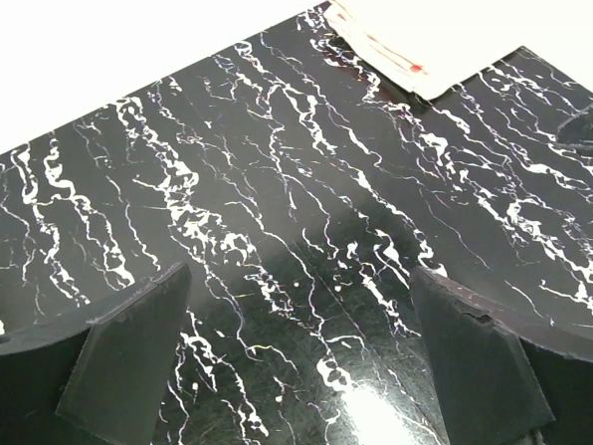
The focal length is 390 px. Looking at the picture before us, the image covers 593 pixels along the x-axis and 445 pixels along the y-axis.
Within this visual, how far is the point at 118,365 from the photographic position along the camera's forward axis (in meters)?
0.10

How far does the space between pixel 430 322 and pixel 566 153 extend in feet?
1.75

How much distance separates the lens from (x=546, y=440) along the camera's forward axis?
67mm

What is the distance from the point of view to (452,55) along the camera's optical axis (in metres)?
0.56

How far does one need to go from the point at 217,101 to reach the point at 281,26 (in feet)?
0.65

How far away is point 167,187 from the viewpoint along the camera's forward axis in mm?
529

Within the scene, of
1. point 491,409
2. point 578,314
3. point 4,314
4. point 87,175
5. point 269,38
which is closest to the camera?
point 491,409

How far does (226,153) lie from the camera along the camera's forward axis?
0.55 m

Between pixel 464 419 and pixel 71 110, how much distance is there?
2.150ft

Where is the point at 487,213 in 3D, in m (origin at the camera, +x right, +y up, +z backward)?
(0.244, 0.011, -0.489)

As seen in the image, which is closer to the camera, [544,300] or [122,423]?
[122,423]

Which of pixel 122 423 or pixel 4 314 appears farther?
pixel 4 314

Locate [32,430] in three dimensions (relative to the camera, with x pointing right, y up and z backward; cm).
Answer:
(-4.7, -3.7, -6.8)

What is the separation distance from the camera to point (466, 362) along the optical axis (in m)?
0.10

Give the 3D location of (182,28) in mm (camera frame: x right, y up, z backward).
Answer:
(-173, 294, -591)

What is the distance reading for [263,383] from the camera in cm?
40.7

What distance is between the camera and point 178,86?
2.032 ft

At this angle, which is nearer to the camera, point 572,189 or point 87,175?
point 572,189

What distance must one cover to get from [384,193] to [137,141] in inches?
14.21

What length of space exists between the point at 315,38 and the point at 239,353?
52.2 cm

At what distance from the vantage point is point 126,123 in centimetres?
58.6

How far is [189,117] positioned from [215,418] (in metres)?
0.41

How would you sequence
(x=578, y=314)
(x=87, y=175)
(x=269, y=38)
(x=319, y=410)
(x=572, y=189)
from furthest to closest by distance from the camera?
1. (x=269, y=38)
2. (x=87, y=175)
3. (x=572, y=189)
4. (x=578, y=314)
5. (x=319, y=410)
